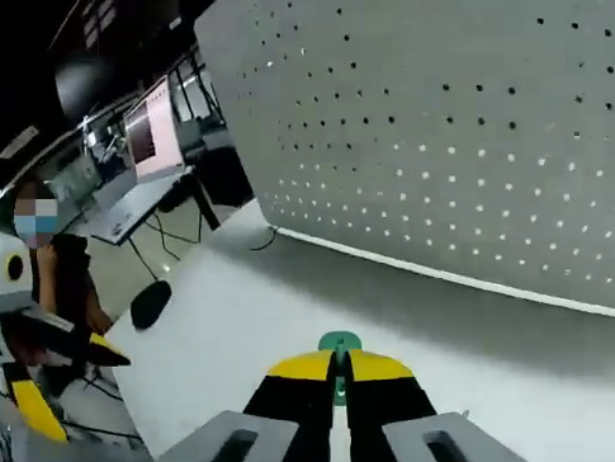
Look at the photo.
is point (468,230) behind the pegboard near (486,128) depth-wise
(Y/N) Y
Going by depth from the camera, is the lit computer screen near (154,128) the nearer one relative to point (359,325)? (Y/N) N
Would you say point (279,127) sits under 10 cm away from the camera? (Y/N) N
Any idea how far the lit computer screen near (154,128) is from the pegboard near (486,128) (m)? 0.734
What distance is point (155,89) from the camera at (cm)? 53.6
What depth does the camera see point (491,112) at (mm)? 144
